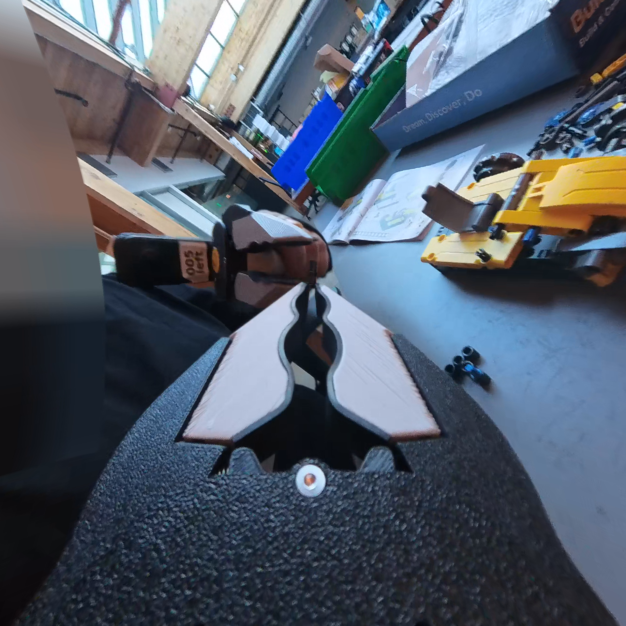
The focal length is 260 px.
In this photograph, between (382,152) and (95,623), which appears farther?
(382,152)

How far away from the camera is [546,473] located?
0.115 meters

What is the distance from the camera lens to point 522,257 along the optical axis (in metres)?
0.154

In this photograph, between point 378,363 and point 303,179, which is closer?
point 378,363

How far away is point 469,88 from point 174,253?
1.183 ft

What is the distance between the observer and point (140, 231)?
0.867 metres

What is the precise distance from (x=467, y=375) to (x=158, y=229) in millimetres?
989

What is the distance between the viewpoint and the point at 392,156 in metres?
0.520

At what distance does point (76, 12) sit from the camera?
3217 millimetres

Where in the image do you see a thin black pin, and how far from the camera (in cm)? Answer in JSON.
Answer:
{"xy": [312, 271], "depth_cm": 15.1}

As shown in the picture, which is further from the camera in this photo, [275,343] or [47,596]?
[275,343]

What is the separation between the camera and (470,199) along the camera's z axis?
0.200 m

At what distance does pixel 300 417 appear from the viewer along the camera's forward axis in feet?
1.016

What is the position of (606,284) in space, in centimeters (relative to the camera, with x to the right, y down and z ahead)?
(13.7, -1.3, 12.3)

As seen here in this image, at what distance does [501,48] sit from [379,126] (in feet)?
0.783

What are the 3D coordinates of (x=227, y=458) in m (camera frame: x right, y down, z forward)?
(-0.020, 0.033, 0.060)

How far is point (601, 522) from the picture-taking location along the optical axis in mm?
97

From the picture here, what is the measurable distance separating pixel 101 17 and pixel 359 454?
5759mm
